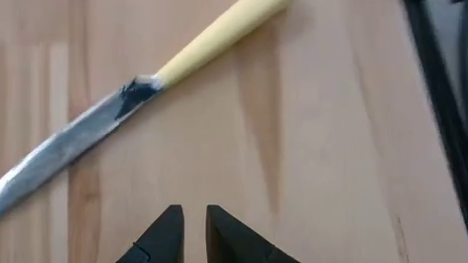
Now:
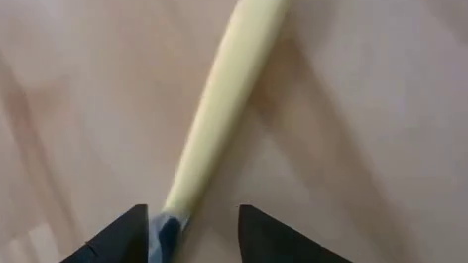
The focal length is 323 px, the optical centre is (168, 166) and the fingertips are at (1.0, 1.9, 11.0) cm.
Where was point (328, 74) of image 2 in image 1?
[284, 60]
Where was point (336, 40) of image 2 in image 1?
[298, 45]
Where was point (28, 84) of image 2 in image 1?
out of view
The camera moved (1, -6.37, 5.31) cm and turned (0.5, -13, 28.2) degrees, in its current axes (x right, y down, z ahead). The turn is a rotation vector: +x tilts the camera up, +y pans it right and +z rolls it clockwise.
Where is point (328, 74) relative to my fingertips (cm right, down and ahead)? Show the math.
Same point in image 1: (284, 60)
Lens distortion: small
Without the rotation = (284, 60) rotated by (-0.5, 13, -28.2) degrees = (299, -11)
Parallax in y = -11 - 74 = -85 px
Pixels from centre = -11 - 166 = -177 px
Depth = (focal length * move down - pixels from centre * move ahead) / parallax = (323 * (-6.37) - (-177) * 5.31) / (-85) = (-2057.51 - (-939.87)) / (-85) = -1117.64 / (-85) = 13.1 cm
Right of the camera = (x - centre x) * depth / focal length = (328 - 168) * 13.1 / 323 = 6.5 cm
Down from the camera = (y - centre y) * depth / focal length = (74 - 166) * 13.1 / 323 = -3.7 cm
Offset = (right, down, depth) - fingertips = (6.5, -3.7, 13.1) - (1.0, 1.9, 11.0) = (5.5, -5.6, 2.1) cm
Between the fingers? no
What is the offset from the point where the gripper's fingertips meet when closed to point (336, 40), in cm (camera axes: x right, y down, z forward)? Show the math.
Same point in image 1: (298, 45)
Lens distortion: small
Without the rotation = (298, 45) rotated by (-0.5, 13, -28.2) degrees = (305, -34)
Parallax in y = -34 - 40 = -74 px
Pixels from centre = -34 - 166 = -200 px
Depth = (focal length * move down - pixels from centre * move ahead) / parallax = (323 * (-6.37) - (-200) * 5.31) / (-74) = (-2057.51 - (-1062)) / (-74) = -995.51 / (-74) = 13.5 cm
Right of the camera ~ 7.1 cm
Down from the camera ~ -5.4 cm
Offset = (right, down, depth) - fingertips = (7.1, -5.4, 13.5) - (1.0, 1.9, 11.0) = (6.1, -7.3, 2.5) cm
Between the fingers? no
